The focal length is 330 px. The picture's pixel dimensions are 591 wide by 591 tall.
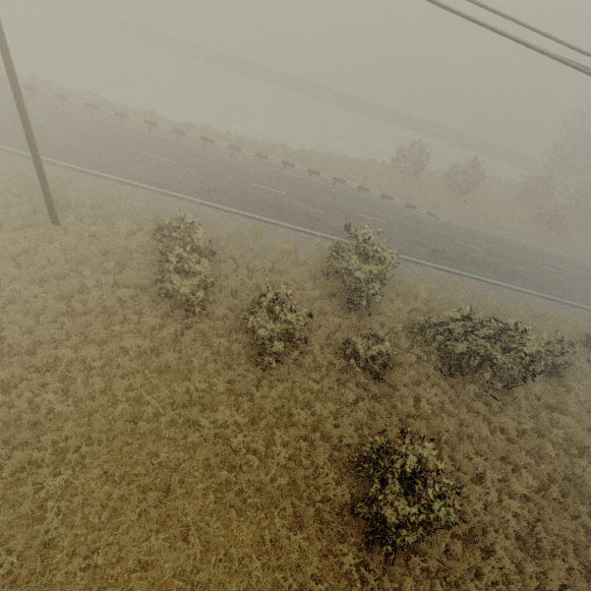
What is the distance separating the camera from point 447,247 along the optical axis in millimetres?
22804

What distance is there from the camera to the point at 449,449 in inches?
463

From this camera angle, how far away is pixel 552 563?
1004 cm

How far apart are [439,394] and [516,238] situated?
70.5 feet

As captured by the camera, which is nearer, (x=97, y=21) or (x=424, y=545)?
(x=424, y=545)

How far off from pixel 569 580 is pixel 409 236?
17.7 meters

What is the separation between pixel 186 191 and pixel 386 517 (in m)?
18.0

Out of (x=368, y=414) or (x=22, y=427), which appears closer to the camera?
(x=22, y=427)

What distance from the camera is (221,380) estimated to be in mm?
11240

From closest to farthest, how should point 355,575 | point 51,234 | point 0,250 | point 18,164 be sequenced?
point 355,575 → point 0,250 → point 51,234 → point 18,164

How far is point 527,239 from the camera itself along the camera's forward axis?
94.6 feet

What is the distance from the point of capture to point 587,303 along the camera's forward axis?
2281 cm

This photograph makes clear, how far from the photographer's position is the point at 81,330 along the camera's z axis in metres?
11.1

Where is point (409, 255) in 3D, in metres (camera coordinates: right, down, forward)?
(7.13, -2.49, 20.77)

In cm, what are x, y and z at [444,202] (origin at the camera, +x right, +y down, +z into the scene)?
(1322, -827, 2966)

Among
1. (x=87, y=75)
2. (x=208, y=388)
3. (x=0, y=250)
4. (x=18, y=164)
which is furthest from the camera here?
(x=87, y=75)

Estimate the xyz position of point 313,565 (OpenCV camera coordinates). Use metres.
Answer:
(0.44, 6.70, 8.06)

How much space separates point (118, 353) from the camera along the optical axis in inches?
434

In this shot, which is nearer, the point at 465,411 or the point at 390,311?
the point at 465,411

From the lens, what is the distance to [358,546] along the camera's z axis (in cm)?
907
